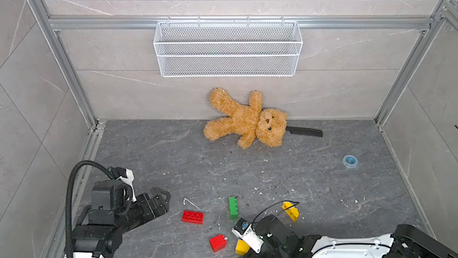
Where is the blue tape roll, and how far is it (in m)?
(350, 161), 1.103 m
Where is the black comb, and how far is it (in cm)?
(307, 131), 119.6 cm
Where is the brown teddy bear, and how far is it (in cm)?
(251, 121), 113.4 cm
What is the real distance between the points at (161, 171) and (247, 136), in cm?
34.2
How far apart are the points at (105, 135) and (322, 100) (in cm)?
87.5
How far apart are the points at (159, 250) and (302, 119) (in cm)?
76.3
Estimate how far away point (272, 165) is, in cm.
109.8
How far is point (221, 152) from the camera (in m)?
1.134
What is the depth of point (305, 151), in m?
1.136
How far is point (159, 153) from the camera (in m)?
1.131
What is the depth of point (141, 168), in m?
1.083
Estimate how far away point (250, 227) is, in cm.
78.5
